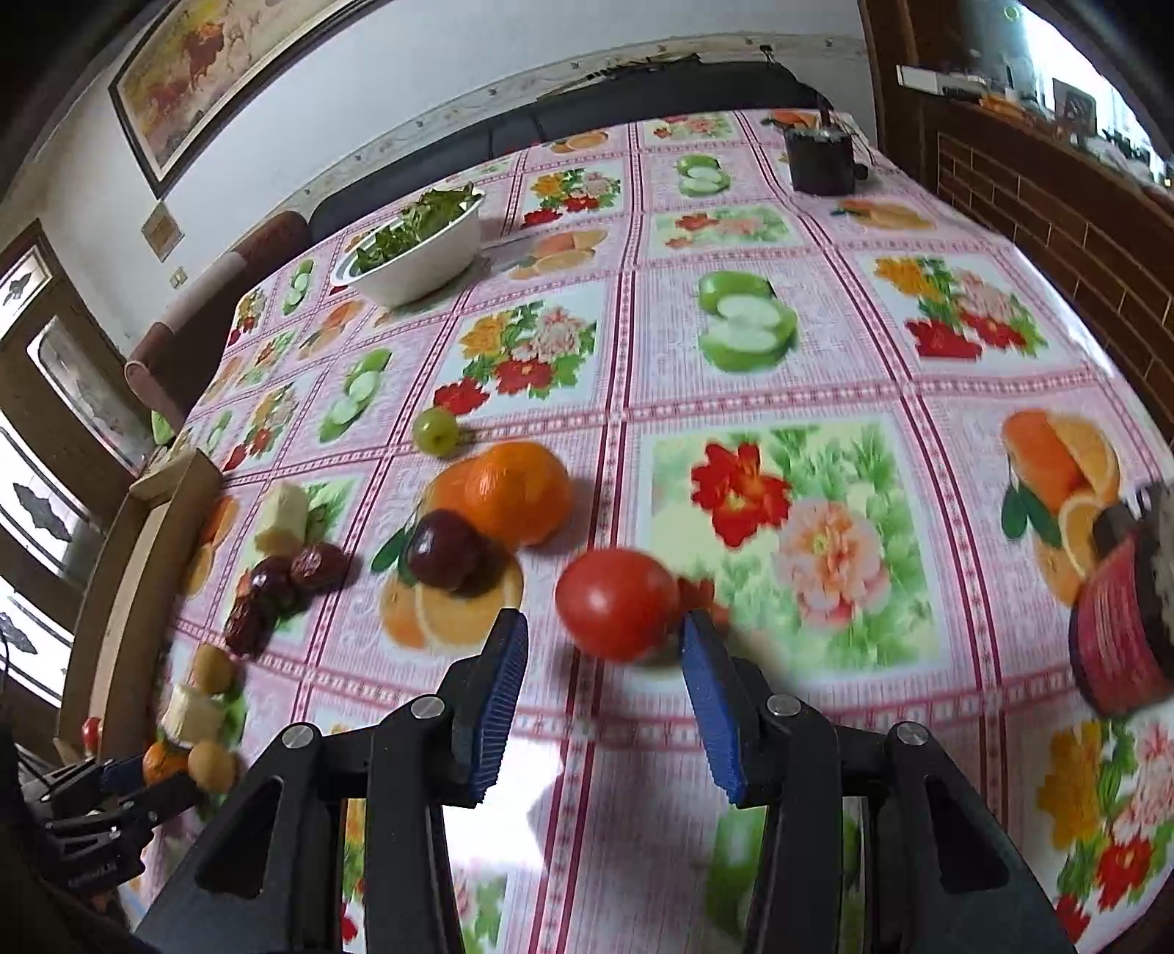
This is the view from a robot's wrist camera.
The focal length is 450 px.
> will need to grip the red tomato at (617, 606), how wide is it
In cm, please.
It's about 3.5 cm across.
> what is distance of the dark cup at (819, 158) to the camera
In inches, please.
9.6 in.
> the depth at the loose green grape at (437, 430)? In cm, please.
It's about 19.3 cm away.
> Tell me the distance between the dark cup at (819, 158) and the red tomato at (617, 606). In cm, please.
Approximately 36.5 cm.
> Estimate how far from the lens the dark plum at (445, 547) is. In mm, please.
148 mm, roughly.
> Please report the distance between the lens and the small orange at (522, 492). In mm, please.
Approximately 141 mm.
